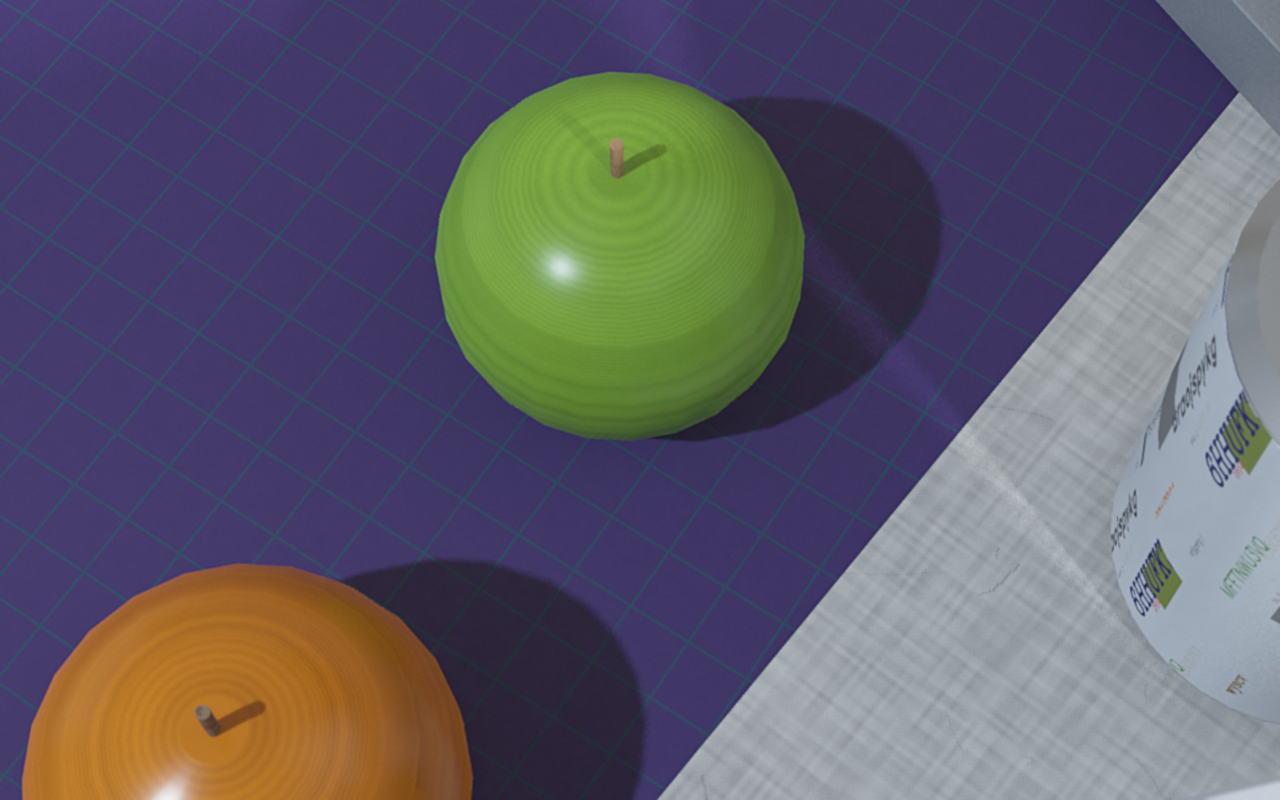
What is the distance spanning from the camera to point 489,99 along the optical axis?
0.503m

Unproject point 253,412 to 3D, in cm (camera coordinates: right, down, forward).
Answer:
(-8.0, 0.3, 47.3)

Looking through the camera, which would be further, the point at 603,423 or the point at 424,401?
the point at 424,401

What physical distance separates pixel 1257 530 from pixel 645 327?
0.114 m

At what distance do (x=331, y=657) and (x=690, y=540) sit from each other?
0.101 m

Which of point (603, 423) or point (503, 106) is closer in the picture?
point (603, 423)

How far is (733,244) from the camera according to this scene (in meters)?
0.421

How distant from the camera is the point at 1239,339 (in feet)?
1.177

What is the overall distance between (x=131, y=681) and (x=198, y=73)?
6.94 inches

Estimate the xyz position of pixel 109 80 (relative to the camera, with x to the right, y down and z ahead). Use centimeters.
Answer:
(-11.8, -7.1, 50.6)

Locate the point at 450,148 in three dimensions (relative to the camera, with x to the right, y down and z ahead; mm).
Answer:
(-41, -55, 498)

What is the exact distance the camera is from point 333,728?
374 mm

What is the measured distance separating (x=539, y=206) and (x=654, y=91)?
0.112 feet

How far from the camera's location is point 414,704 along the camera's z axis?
0.387m

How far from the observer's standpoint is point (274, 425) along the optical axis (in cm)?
47.2

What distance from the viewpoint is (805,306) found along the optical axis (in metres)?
0.482

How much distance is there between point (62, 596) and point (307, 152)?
0.364 feet

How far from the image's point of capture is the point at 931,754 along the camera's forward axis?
1.449 feet

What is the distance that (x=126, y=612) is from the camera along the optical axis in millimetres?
393

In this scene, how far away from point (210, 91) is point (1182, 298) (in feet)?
0.709

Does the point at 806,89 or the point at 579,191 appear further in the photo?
the point at 806,89

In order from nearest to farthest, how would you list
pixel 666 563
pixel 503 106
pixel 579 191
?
pixel 579 191 → pixel 666 563 → pixel 503 106

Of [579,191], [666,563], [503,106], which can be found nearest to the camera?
[579,191]
